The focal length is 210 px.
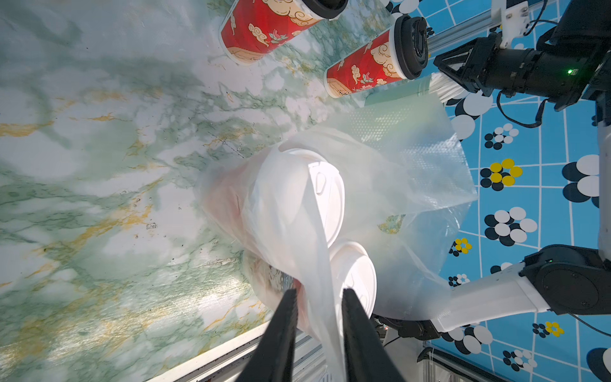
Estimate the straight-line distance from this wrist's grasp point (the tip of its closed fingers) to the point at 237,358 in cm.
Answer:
30.9

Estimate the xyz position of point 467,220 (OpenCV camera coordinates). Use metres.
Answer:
(0.494, 0.123, 0.693)

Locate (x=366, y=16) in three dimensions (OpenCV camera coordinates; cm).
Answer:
(13.8, -41.0, 57.2)

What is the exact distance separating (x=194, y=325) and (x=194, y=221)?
123 millimetres

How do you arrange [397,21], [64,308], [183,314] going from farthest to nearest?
[397,21]
[183,314]
[64,308]

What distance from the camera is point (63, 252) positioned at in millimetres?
197

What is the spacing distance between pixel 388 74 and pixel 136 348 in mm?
473

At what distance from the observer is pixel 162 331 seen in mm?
247

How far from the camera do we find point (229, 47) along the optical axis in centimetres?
29.6

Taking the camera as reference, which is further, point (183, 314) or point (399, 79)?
point (399, 79)

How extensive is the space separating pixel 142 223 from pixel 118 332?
0.104m

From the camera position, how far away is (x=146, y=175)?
24.1cm

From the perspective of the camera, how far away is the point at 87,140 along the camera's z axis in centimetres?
20.9

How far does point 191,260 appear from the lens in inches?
10.64

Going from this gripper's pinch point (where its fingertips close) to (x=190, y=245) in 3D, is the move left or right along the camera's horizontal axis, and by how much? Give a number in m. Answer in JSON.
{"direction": "left", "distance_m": 0.158}

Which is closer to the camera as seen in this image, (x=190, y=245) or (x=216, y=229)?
(x=190, y=245)

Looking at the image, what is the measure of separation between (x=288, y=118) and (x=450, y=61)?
0.318 m

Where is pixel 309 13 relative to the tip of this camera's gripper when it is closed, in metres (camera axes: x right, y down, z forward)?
(-0.006, -0.202, 0.113)

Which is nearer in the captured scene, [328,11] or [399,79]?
[328,11]

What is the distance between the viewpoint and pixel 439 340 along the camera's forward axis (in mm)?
737

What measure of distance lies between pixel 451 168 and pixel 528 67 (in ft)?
1.073

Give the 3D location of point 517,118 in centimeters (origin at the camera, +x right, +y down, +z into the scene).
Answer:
(58.1, -16.3, 61.1)

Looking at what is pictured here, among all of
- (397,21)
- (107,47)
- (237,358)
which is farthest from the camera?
(397,21)

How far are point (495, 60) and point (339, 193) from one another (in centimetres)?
37.0

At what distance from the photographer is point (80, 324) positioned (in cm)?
20.4

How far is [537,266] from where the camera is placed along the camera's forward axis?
0.312 m

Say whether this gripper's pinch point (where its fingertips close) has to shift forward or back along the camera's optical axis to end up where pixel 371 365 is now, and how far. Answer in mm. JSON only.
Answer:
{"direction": "back", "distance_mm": 37}
